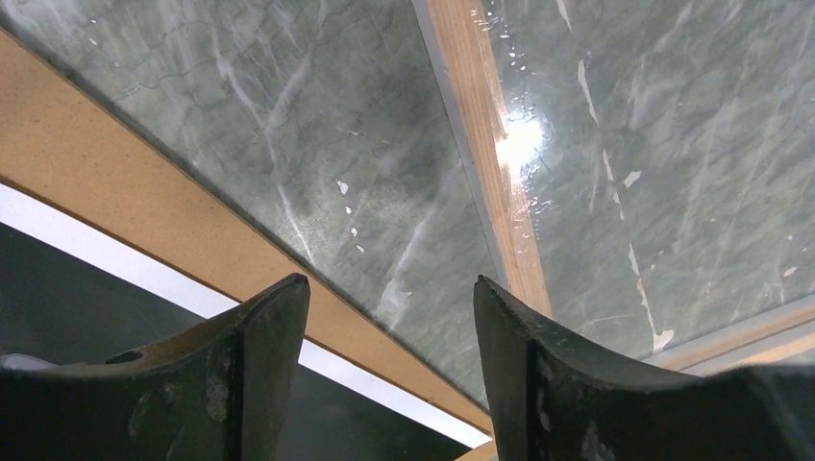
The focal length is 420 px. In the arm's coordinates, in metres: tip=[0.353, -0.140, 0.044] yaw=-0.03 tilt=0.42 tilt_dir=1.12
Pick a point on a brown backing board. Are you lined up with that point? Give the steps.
Brown backing board: at (77, 160)
Spot straight below the gripper: (378, 236)
Error right in the picture ≈ -0.101 m
Error up in the picture ≈ 0.042 m
Picture right, in the arm's axes = (cos(yaw), sin(yaw)) = (cos(-0.03), sin(-0.03)) = (1.000, -0.030)
Picture up, in the arm's axes = (-sin(yaw), cos(yaw)) = (0.030, 1.000)
Move = error right × picture right + error up × picture up = -0.101 × (1.000, -0.030) + 0.042 × (0.030, 1.000) = (-0.100, 0.045) m
Goal = tip + move = (0.353, -0.140) + (-0.100, 0.045) = (0.253, -0.095) m
Distance to move = √((-0.100)² + 0.045²) = 0.110 m
Lined up (within 0.02 m)? 0.110 ≥ 0.02, so no
